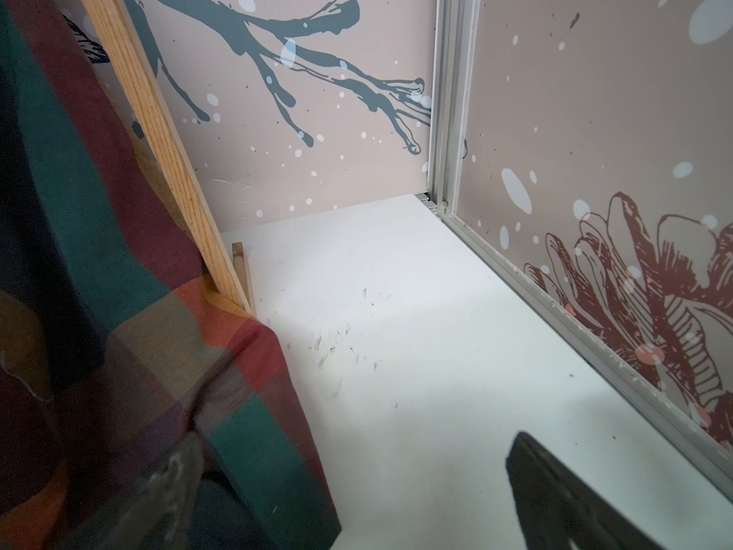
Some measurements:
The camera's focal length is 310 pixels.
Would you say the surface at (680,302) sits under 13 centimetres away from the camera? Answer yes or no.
No
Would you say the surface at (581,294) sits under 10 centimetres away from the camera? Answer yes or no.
No
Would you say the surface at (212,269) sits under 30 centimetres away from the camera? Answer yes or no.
Yes
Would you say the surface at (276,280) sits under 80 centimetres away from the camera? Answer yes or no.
Yes
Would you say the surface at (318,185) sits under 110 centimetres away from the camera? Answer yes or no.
Yes
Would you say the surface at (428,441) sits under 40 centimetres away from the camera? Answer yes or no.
Yes
